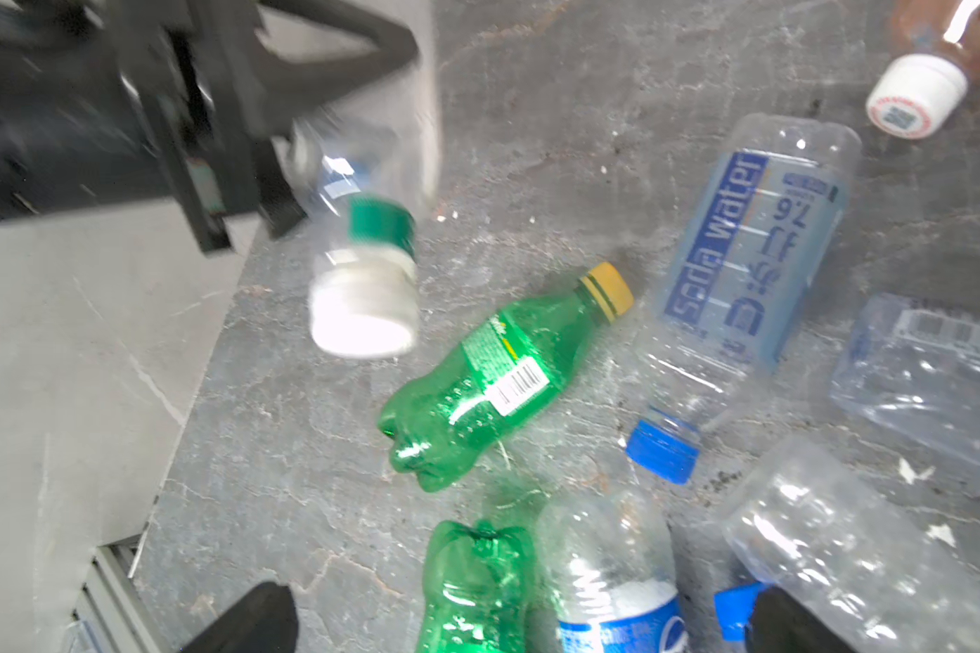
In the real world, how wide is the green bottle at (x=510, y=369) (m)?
0.054 metres

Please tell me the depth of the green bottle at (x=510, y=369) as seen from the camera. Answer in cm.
25.1 centimetres

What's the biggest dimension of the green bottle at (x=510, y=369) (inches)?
6.4 inches

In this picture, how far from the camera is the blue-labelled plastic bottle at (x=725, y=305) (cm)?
20.3 centimetres

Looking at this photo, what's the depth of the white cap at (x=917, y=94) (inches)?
7.7 inches

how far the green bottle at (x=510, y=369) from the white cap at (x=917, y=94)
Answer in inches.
8.3 inches

